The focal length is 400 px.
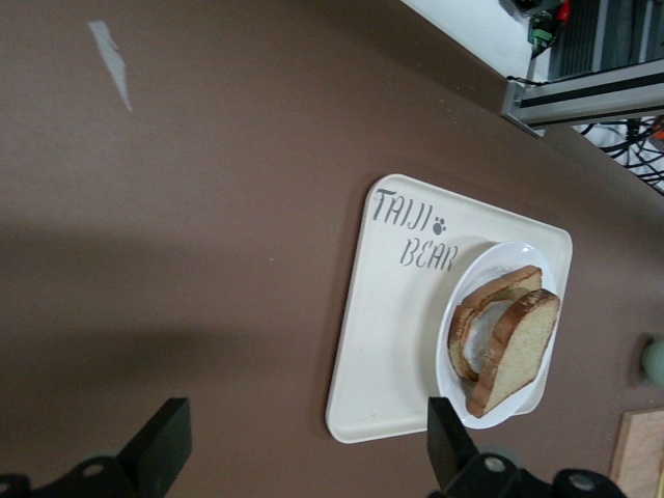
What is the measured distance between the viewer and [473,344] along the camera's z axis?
0.439m

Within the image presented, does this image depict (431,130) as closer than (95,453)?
No

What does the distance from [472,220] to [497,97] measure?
14.6cm

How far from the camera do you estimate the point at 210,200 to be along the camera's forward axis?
0.973 feet

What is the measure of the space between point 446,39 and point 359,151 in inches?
6.30

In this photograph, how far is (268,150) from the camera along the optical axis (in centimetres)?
31.7

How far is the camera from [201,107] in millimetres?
285

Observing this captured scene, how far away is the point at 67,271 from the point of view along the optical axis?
25.4 centimetres

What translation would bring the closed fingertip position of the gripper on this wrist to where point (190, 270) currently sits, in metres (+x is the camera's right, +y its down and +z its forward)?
(-0.096, -0.050, 0.131)

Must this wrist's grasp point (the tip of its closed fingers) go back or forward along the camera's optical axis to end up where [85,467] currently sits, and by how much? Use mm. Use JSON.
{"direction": "back", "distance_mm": 61}

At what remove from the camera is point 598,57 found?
463 mm

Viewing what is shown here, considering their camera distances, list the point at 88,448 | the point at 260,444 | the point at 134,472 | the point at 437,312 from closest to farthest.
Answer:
the point at 134,472 < the point at 88,448 < the point at 260,444 < the point at 437,312

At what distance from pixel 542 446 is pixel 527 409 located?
110 mm

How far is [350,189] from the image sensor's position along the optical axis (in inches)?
14.32

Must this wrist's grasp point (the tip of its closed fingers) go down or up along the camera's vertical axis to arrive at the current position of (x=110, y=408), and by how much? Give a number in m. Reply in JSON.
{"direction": "down", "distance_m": 0.045}

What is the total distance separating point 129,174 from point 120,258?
5.6 cm

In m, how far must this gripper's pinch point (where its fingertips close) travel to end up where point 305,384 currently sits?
0.208

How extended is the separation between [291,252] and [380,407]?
19.7cm

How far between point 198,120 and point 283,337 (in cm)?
18.5

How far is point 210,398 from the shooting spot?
316 millimetres

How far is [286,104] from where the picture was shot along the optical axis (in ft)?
1.050

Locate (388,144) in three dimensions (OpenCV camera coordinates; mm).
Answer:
(50, -103, 381)

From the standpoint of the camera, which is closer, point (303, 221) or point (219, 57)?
point (219, 57)

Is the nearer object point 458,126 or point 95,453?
point 95,453

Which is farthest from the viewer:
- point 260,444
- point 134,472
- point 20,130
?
point 260,444

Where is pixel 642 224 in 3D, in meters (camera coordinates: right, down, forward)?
(0.554, -0.052, 0.718)

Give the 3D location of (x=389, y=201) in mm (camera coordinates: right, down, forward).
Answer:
(52, -50, 389)
